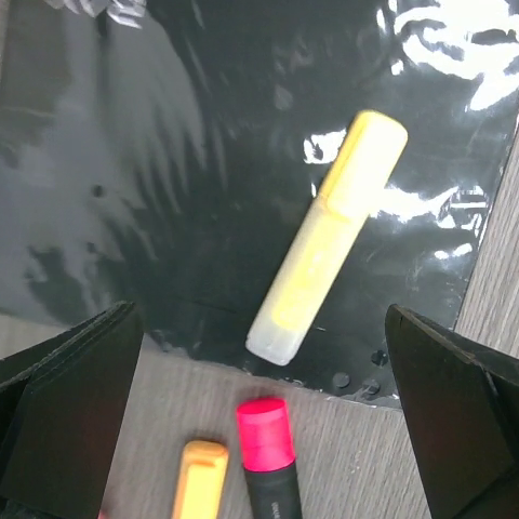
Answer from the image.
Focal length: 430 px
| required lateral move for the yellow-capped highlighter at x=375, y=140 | right |
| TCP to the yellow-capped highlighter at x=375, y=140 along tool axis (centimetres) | 7 |
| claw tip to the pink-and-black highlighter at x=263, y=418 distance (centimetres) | 8 |
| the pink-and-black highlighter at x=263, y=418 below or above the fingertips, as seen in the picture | below |
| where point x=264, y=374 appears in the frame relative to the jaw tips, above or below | below |
